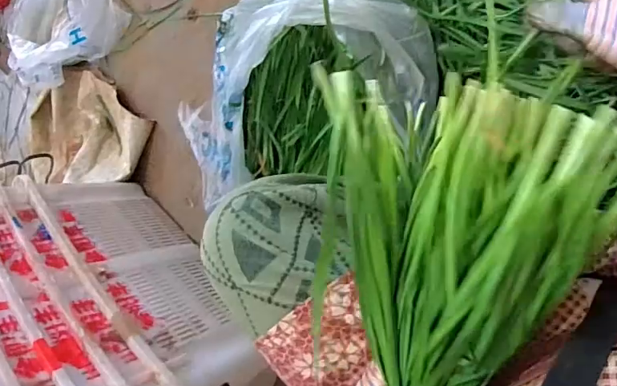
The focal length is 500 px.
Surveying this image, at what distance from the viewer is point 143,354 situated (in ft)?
2.431

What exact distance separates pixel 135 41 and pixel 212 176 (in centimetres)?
60.8

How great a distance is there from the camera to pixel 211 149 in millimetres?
906

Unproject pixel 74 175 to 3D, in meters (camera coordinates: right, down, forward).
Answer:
(-0.650, -0.034, 1.239)

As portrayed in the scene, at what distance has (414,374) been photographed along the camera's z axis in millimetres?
320

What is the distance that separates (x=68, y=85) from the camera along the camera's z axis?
139.7cm

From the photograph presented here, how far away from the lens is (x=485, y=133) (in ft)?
0.920

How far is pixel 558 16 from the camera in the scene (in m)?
0.283

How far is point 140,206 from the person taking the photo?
1154 mm

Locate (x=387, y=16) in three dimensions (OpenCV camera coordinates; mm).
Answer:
(101, -242, 645)

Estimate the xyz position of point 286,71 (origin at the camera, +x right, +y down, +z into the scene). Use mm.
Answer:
(-43, -202, 827)

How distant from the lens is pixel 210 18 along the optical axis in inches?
42.32

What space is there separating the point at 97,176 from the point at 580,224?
121.0 centimetres

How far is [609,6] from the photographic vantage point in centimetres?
25.2
